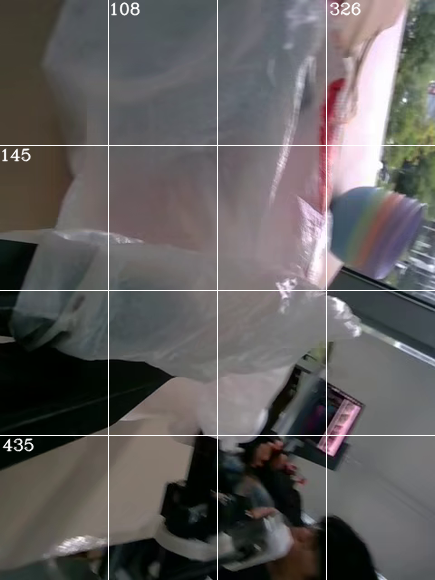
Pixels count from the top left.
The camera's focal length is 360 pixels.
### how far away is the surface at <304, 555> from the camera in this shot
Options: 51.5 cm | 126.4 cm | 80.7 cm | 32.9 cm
80.7 cm

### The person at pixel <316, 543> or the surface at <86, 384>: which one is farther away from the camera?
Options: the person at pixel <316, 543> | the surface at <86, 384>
the person at pixel <316, 543>

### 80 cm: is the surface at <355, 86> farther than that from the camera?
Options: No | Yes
No

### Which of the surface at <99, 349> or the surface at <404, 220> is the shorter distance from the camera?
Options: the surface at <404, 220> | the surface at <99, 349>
the surface at <99, 349>

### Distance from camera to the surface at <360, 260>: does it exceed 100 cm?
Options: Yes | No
No

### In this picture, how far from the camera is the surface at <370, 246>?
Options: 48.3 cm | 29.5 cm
48.3 cm

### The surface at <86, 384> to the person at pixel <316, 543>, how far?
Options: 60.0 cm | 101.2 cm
101.2 cm

